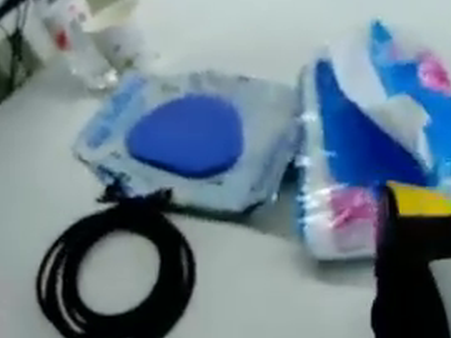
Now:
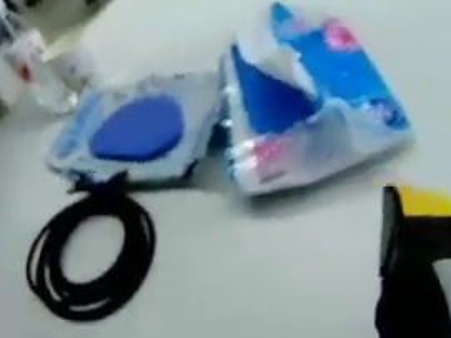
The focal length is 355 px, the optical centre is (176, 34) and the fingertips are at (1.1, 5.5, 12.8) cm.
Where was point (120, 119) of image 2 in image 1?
[166, 117]
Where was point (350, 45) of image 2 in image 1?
[444, 88]
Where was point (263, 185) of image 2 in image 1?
[340, 254]
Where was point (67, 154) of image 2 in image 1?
[98, 144]
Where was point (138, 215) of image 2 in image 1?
[178, 245]
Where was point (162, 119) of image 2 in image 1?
[217, 129]
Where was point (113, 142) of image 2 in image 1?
[156, 145]
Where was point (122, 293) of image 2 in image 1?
[149, 335]
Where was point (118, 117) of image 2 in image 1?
[164, 114]
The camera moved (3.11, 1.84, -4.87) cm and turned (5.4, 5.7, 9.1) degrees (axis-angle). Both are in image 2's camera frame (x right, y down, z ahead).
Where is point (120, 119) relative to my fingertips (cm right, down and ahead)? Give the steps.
Match in image 1: (166, 117)
Lens distortion: small
Without the rotation = (166, 117) rotated by (-5.4, -5.7, -9.1) degrees = (146, 157)
Shift in y = 157 - 119 = 38 px
Pixels from centre = 157 - 34 = 123 px
Depth = (focal length * move down - pixels from centre * move ahead) / shift = (355 * 1.84 - 123 * (-4.87)) / 38 = (653.2 - (-599.01)) / 38 = 1252.21 / 38 = 33.0 cm
Right of the camera: about -5.4 cm
Down from the camera: about 8.1 cm
From the fingertips = (right, down, depth) - fingertips = (-5.4, 8.1, 33.0) - (1.1, 5.5, 12.8) = (-6.5, 2.6, 20.2) cm
Between the fingers? no
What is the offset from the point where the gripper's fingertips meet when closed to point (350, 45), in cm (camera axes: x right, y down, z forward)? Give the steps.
Match in image 1: (444, 88)
Lens distortion: too large to triangulate
Depth by eye: about 24.1 cm
Right of the camera: about 12.9 cm
Down from the camera: about 0.9 cm
From the fingertips = (right, down, depth) - fingertips = (12.9, 0.9, 24.1) - (1.1, 5.5, 12.8) = (11.8, -4.6, 11.3) cm
Between the fingers? no
